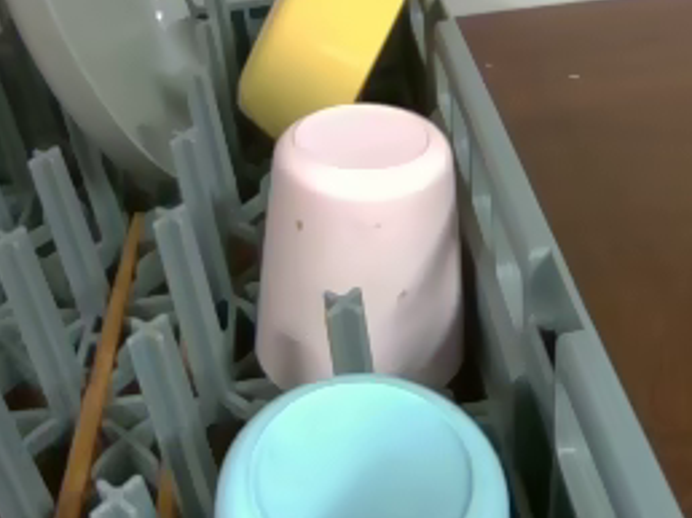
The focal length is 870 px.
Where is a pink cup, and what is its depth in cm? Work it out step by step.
Position in the image: (363, 232)
Edges: (264, 246), (457, 246)
Size in the image = 457 - 264 = 193 px
Real size ~ 6.2 cm
Distance = focal length * real size / size in the image = 870 * 6.2 / 193 = 27.9 cm
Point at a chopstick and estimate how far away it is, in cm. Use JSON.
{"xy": [81, 454], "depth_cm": 29.1}
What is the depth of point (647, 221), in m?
0.40
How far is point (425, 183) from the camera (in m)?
0.27
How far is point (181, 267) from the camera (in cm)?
28.8
